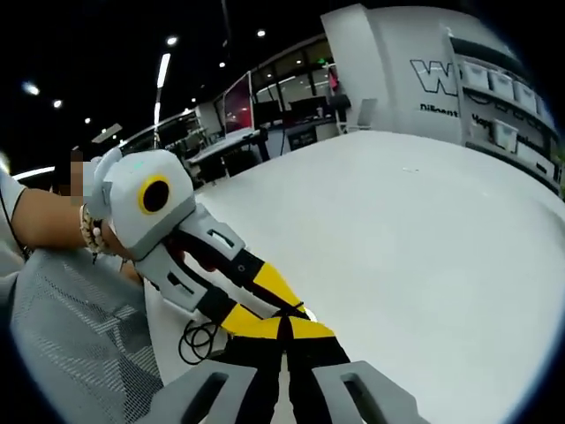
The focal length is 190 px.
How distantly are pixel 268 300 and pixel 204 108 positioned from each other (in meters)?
5.847

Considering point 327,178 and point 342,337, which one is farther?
point 327,178

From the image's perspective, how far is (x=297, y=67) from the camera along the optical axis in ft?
9.069

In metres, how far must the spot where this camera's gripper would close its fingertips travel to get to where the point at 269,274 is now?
0.033

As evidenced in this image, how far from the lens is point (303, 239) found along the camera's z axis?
0.809 feet

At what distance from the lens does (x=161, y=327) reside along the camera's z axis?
0.164 metres

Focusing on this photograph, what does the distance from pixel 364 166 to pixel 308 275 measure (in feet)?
1.176

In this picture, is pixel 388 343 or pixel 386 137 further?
pixel 386 137

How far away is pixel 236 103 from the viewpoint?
2.143ft

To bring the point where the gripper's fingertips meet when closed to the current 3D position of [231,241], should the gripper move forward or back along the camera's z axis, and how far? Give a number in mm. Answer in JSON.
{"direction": "forward", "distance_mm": 25}

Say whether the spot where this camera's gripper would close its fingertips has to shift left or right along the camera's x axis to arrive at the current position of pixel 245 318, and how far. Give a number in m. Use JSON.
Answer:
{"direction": "left", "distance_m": 0.031}

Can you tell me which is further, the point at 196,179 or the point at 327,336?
the point at 196,179

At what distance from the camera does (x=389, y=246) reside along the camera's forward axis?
19.9 cm

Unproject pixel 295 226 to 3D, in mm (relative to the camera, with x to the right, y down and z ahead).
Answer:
(15, 1, 276)

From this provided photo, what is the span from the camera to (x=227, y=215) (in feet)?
1.180

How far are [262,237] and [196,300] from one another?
16.4 cm

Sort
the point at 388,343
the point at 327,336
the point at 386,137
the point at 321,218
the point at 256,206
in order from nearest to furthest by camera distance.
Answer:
the point at 327,336 < the point at 388,343 < the point at 321,218 < the point at 256,206 < the point at 386,137

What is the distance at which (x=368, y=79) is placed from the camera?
1556 mm

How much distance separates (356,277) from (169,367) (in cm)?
21.5

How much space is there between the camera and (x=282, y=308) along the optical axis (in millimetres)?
141

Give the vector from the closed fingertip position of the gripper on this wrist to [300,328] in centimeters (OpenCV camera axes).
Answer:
(0.4, -0.9, -3.8)

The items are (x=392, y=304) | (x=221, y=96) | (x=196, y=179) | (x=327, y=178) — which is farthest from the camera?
(x=221, y=96)

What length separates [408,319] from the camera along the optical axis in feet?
0.402

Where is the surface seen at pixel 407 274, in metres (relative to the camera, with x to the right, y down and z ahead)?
(0.127, 0.050, 0.161)

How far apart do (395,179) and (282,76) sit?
13.759 feet

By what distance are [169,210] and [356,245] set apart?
200mm

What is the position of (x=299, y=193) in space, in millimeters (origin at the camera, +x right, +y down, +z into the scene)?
(29, -63, 364)
